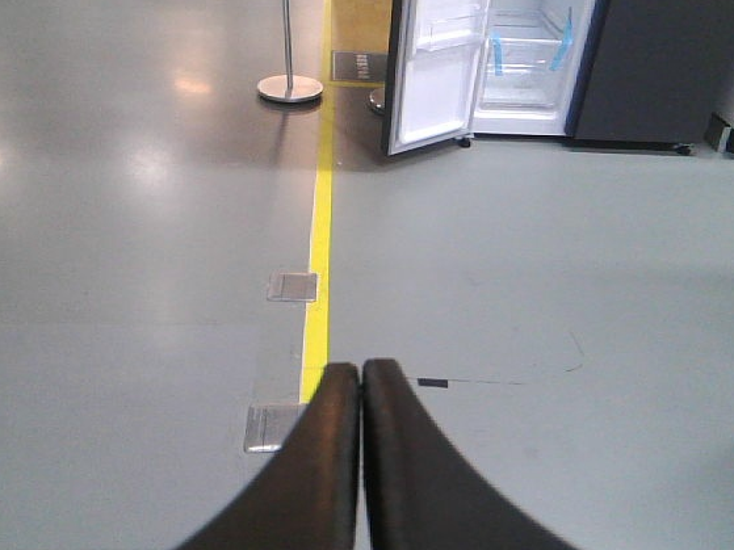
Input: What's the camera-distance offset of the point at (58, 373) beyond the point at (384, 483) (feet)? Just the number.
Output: 4.1
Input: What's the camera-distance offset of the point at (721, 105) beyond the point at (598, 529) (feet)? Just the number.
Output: 4.3
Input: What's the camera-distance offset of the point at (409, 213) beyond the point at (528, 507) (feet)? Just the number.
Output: 2.6
